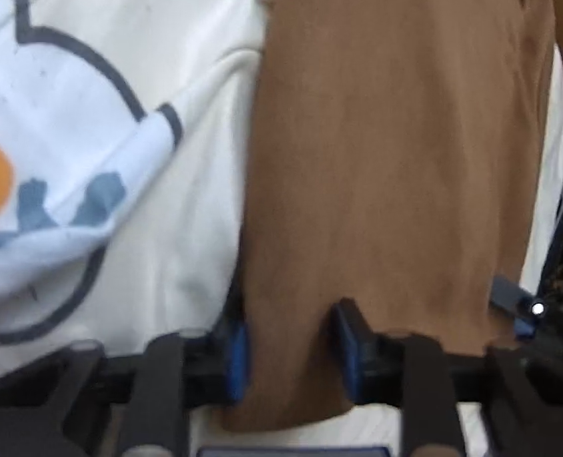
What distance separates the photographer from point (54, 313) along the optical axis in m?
0.093

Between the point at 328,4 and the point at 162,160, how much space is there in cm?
7.6

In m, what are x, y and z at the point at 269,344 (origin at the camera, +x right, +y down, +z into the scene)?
(-0.003, 0.032, 0.134)

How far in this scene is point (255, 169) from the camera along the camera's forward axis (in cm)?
12.9

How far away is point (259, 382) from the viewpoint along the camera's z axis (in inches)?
5.13

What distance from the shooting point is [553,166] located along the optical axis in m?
0.423

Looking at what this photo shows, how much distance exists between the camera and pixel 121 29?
100 mm

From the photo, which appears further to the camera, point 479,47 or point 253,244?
point 479,47

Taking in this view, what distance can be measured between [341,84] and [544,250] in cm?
35.9

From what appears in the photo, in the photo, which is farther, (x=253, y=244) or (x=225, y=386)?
(x=253, y=244)

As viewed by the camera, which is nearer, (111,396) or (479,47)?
(111,396)

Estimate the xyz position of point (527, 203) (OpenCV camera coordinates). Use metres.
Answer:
(0.153, -0.014, 0.282)

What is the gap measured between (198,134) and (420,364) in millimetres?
72

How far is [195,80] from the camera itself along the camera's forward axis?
0.115 meters

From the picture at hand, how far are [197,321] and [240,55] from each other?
70 mm

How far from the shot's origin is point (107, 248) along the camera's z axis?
0.330 feet

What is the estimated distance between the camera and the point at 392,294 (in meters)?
0.181
